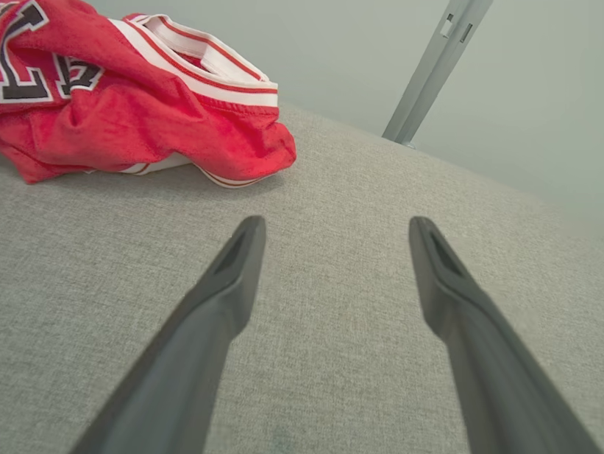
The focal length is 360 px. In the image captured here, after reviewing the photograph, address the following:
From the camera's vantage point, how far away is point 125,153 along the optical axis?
0.702 ft

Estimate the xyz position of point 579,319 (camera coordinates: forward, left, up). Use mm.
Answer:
(287, -233, -78)

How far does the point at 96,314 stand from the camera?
18.1 cm

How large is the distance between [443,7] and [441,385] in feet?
2.096

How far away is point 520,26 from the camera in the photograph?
0.611 meters

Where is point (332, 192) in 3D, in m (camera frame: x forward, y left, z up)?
(0.305, -0.026, 0.029)

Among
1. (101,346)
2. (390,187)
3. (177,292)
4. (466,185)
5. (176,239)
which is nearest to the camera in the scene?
(101,346)

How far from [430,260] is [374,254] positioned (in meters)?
0.181

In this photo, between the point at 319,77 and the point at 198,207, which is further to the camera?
the point at 319,77

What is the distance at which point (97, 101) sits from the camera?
210 millimetres

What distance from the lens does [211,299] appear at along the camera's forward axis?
78 mm

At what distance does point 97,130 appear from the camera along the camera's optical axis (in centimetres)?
20.4

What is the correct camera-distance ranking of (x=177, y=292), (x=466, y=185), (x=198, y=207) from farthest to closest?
1. (x=466, y=185)
2. (x=198, y=207)
3. (x=177, y=292)

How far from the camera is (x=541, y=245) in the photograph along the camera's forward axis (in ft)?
1.178

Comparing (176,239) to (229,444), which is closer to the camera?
(229,444)

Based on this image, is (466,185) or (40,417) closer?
(40,417)

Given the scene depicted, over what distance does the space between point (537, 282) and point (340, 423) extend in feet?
0.754

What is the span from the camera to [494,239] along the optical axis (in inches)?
13.15

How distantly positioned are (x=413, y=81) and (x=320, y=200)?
52.1cm

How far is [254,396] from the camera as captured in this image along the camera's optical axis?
0.586ft

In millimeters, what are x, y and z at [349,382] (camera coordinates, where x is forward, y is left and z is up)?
(195, -26, -83)

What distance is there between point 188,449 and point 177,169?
0.754ft

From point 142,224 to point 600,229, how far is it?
0.569 m
